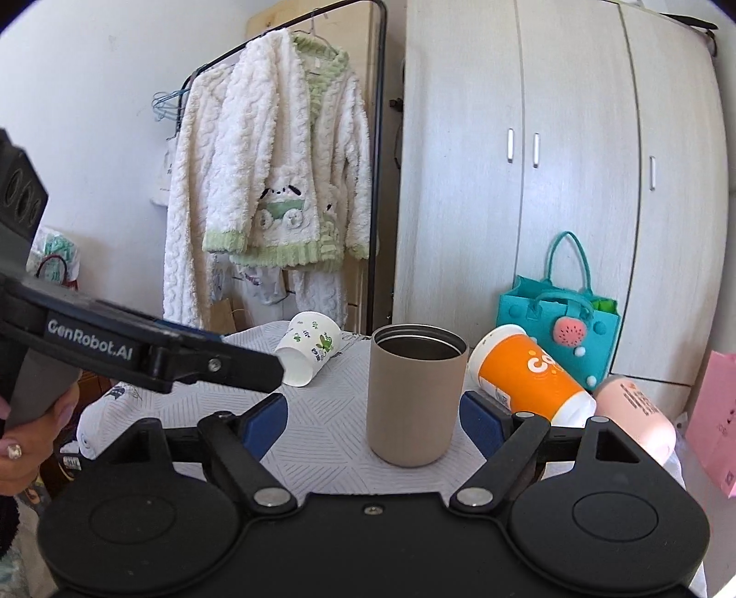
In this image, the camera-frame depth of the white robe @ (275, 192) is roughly 71.8 centimetres.
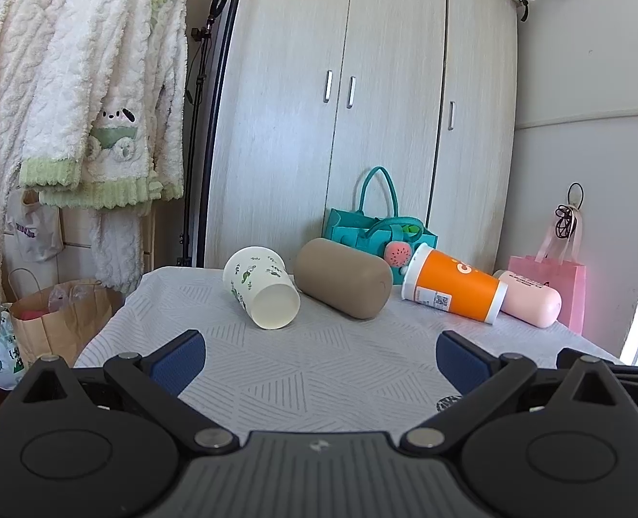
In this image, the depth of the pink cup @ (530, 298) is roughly 44.2 centimetres.
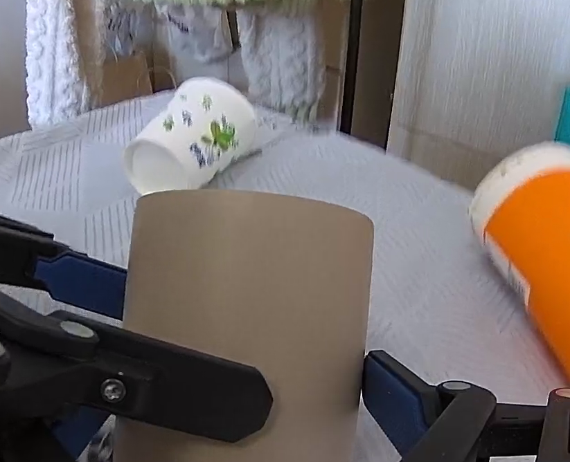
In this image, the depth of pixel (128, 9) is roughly 136.0 centimetres.
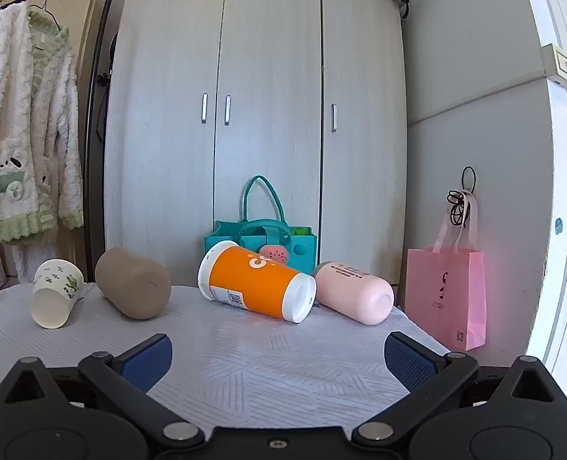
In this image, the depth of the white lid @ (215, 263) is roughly 40.7 centimetres.
